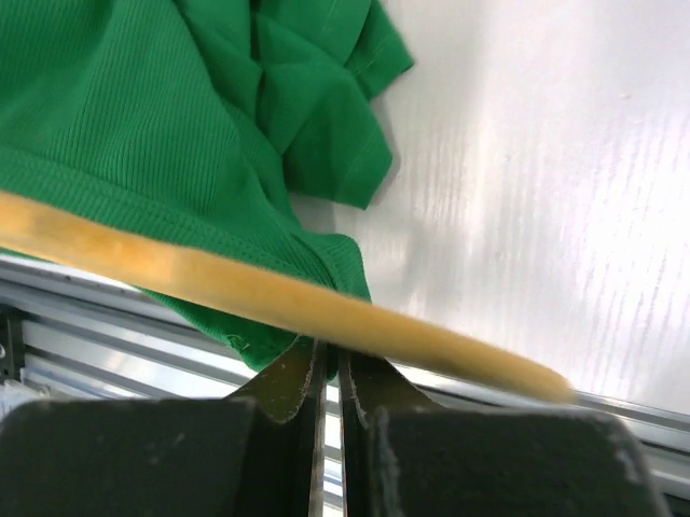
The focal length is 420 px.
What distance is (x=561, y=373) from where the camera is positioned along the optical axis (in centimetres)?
19.6

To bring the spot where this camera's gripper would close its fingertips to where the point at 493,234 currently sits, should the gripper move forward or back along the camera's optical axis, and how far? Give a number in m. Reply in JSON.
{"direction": "forward", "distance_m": 0.048}

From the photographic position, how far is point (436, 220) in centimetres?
20.6

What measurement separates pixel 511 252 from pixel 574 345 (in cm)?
5.1

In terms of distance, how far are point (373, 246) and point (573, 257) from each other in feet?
0.306

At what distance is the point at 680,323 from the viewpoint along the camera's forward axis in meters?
0.174

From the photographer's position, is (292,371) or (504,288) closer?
(292,371)

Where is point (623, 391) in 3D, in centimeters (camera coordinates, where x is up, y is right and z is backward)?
(-5.8, 12.5, -18.7)

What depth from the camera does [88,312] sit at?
0.318 m

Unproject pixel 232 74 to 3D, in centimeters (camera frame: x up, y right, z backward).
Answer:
(8.4, -5.1, -18.9)

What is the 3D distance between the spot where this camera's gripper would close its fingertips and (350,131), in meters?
0.094

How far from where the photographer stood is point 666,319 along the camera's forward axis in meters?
0.176

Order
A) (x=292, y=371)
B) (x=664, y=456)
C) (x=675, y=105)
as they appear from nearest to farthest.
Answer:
(x=292, y=371) → (x=675, y=105) → (x=664, y=456)

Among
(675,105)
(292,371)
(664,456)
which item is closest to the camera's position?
(292,371)

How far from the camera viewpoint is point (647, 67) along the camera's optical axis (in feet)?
0.540

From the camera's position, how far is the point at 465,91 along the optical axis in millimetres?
191

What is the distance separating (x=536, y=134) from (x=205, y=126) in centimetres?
13.8

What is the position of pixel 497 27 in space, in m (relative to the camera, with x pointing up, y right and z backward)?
(0.102, 0.067, -0.182)

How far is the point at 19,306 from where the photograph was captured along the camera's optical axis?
1.147 feet

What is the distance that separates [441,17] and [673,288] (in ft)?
0.505

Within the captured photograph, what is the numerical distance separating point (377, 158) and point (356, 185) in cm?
1.7

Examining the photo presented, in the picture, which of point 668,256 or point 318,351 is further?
point 668,256

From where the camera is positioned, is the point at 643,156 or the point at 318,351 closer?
the point at 318,351

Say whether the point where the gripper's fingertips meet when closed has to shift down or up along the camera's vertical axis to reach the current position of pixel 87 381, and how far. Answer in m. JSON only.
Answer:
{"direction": "down", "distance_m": 0.074}

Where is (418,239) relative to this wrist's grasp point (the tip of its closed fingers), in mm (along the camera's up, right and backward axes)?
(31, 41, -62)

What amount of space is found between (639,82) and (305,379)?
177 mm

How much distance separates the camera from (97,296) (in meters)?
0.313
